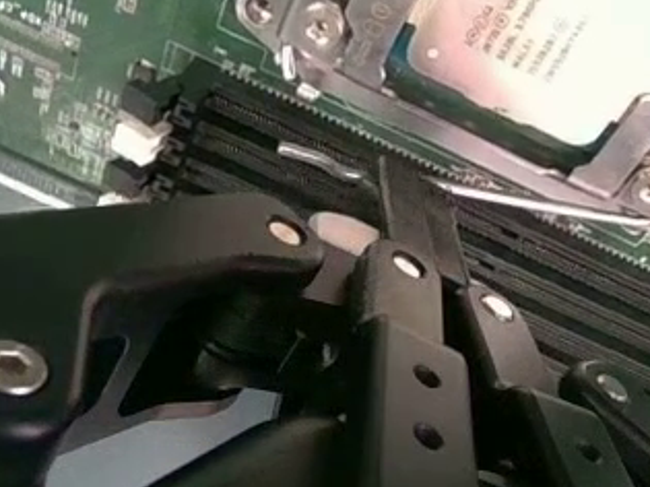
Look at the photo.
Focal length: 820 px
[INFO] real distance the spot at pixel column 106, row 333 to the spot at pixel column 582, row 452: 6 centimeters
[INFO] the spot at pixel column 236, row 141 vs the spot at pixel column 582, row 452 farther: the spot at pixel column 236, row 141
[INFO] the spot at pixel column 426, row 79 distance from lens: 15 centimeters
[INFO] depth excess of the spot at pixel column 411, row 67 over the spot at pixel column 106, row 333: 6 centimeters
[INFO] the spot at pixel column 34, row 273 camera range: 8 centimeters
[INFO] depth at the spot at pixel column 155, row 131: 16 centimeters
[INFO] Euclidean distance the spot at pixel column 155, row 131 to the spot at pixel column 34, row 273: 9 centimeters
